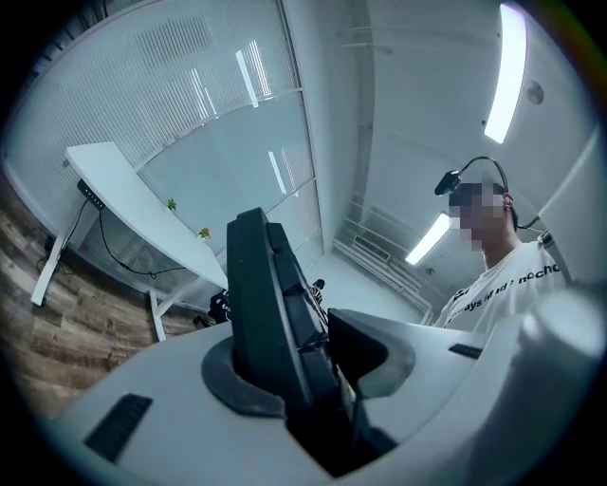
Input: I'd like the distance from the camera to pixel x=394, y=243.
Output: 8.4 feet
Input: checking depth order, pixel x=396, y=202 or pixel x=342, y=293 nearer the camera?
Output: Pixel x=396, y=202
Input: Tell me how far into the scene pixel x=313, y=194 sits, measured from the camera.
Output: 6.4 feet
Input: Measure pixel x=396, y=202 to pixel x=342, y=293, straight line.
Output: 7.0 feet
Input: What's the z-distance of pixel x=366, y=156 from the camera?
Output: 6.6 feet
